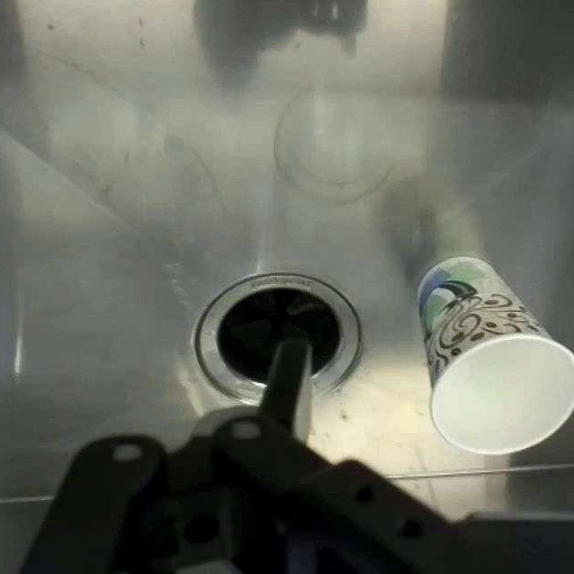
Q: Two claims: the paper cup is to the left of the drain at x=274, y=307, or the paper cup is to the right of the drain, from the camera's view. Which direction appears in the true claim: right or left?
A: right
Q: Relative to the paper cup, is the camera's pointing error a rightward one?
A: no
